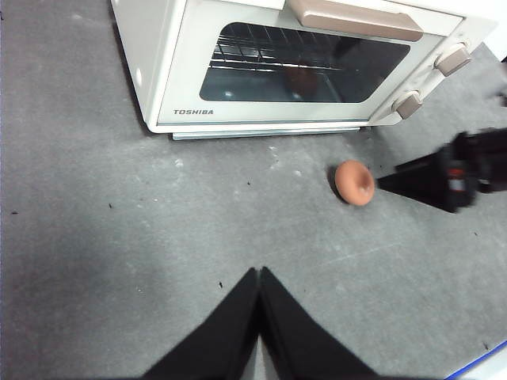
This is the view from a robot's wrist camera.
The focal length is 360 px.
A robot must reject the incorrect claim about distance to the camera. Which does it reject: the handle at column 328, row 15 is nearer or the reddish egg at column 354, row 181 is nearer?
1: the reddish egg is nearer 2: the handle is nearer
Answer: 1: the reddish egg is nearer
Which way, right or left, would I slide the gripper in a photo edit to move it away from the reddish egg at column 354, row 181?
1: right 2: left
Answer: 2: left
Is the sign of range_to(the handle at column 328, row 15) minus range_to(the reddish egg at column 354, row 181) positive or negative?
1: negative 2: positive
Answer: 1: negative
